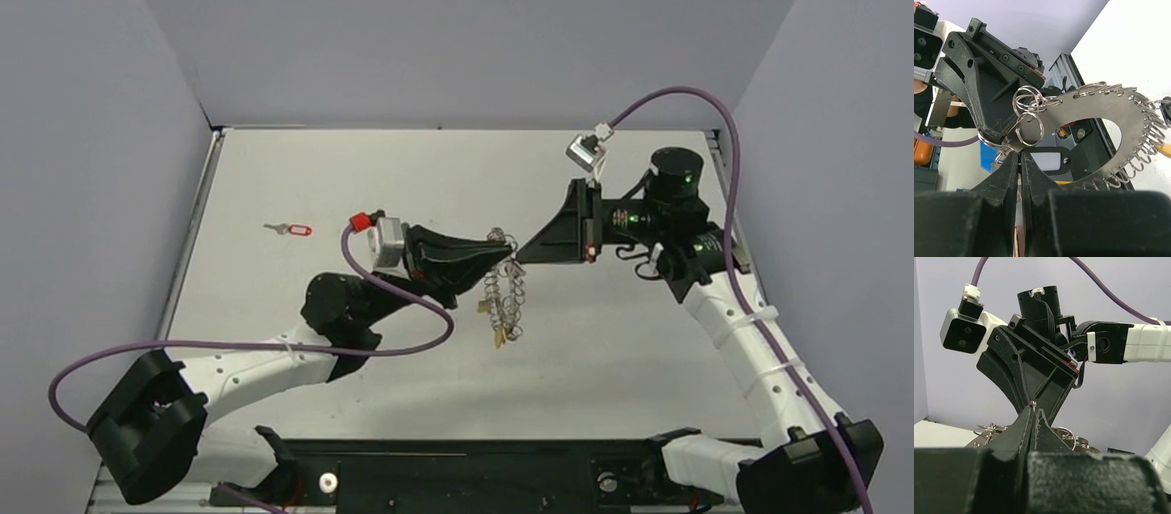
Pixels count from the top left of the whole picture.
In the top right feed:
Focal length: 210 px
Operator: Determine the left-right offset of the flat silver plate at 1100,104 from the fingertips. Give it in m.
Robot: Right by 0.062 metres
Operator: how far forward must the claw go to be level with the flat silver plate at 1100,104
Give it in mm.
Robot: 36 millimetres
